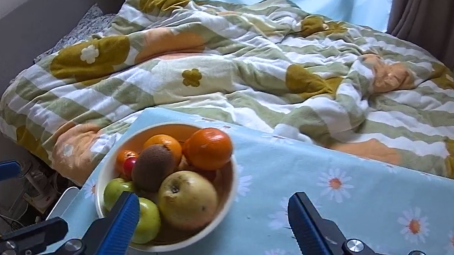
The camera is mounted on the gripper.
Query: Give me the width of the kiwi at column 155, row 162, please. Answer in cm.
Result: 4.2 cm
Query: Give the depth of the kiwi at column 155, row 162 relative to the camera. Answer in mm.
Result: 285 mm
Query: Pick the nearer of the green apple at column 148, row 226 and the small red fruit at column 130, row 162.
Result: the green apple
